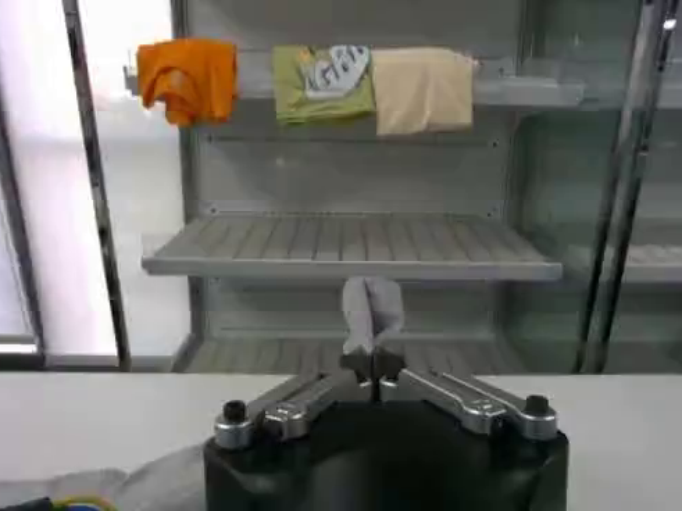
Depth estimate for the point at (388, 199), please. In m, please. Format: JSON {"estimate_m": 1.342}
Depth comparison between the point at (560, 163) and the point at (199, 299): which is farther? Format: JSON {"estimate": "point at (199, 299)"}
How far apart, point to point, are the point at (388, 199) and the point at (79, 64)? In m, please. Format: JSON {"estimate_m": 0.814}
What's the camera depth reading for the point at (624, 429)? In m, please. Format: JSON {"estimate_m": 0.382}
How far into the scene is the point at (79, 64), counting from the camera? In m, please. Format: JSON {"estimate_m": 0.785}
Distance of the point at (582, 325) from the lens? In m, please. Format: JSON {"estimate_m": 0.927}
